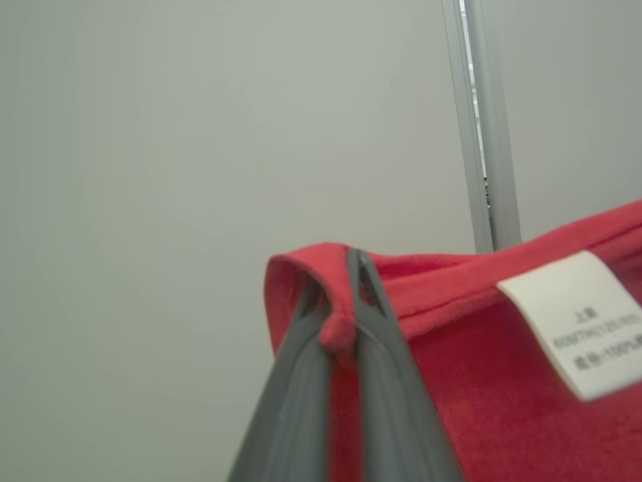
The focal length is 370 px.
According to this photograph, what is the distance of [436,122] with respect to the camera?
0.549 m

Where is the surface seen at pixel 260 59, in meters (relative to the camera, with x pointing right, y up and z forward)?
(-0.087, 0.262, 0.534)

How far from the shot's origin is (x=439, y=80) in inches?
21.50

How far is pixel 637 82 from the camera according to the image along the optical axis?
1.768 feet

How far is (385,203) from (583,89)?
1.224ft

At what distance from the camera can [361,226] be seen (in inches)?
21.55

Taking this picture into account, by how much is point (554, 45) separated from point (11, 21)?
0.802 m

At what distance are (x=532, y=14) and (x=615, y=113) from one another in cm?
21.0

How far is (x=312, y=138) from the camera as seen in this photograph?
541mm

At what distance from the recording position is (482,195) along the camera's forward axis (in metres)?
0.558

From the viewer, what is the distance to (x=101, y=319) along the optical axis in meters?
0.531

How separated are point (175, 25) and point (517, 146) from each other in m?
0.539

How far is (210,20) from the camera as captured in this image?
20.82 inches

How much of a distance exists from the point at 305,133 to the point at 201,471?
0.513 m

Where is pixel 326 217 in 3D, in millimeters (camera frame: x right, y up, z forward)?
(8, 34, 544)

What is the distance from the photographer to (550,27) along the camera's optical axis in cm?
53.8

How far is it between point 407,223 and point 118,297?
42.7 cm

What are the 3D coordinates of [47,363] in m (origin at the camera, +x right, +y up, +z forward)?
(-0.379, -0.171, 0.528)
